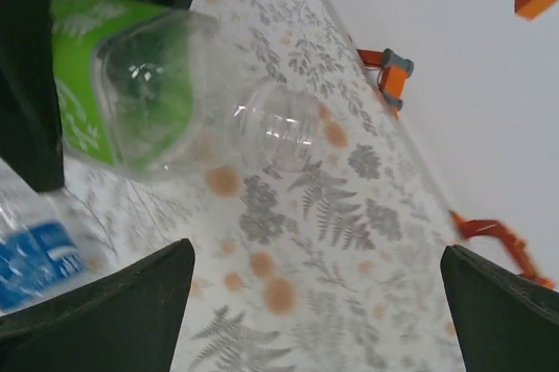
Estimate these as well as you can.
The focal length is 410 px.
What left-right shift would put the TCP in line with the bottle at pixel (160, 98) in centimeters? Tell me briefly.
That's 5.2 centimeters to the left.
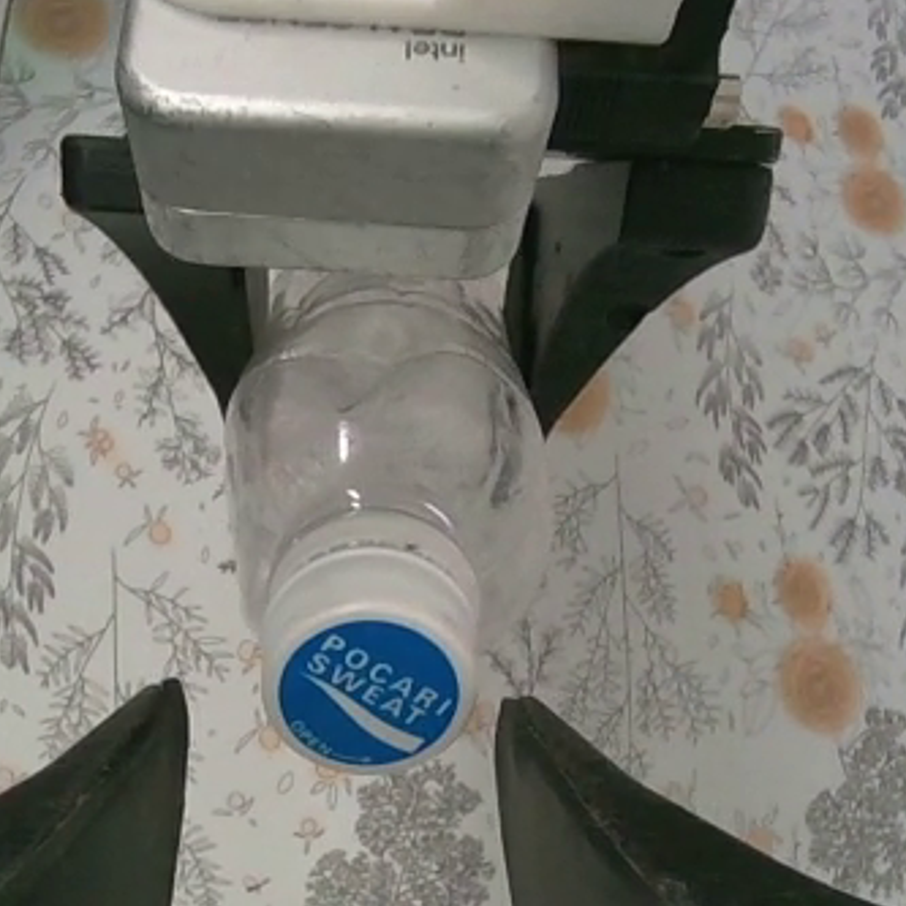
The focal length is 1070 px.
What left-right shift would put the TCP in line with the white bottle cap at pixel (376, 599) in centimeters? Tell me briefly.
That's 0.5 centimeters to the right.
